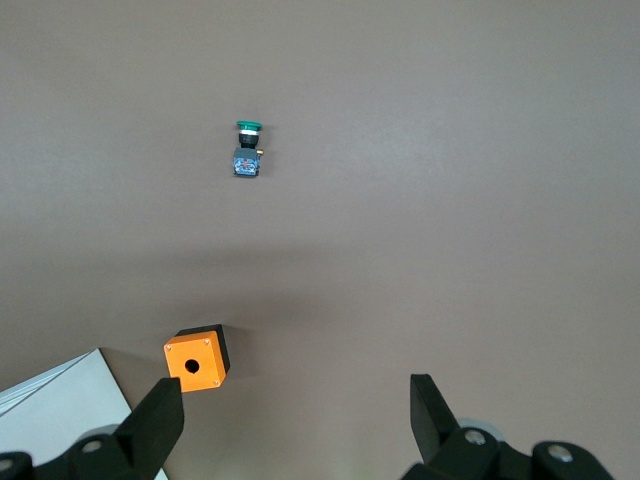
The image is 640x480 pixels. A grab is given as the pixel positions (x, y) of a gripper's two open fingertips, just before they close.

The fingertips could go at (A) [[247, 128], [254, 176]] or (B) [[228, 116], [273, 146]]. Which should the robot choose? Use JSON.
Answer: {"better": "B", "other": "finger_hits_object"}

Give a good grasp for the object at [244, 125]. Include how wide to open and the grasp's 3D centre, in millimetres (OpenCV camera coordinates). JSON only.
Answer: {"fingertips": [[231, 148], [270, 150]], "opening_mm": 59, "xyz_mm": [-108, -140, 588]}

